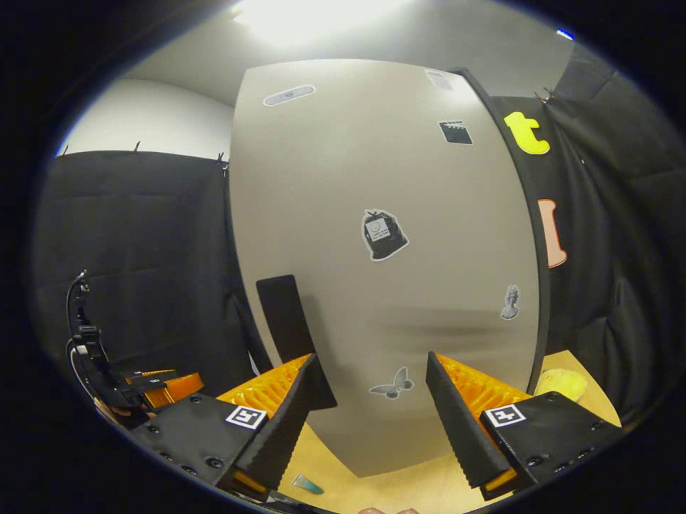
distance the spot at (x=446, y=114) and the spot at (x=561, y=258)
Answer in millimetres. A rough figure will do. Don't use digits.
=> eight hundred eighteen millimetres
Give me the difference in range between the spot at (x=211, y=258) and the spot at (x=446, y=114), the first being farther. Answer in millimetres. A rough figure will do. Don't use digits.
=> eight hundred fifty-two millimetres
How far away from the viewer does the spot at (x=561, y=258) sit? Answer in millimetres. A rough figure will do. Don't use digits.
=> five hundred seventy-three millimetres
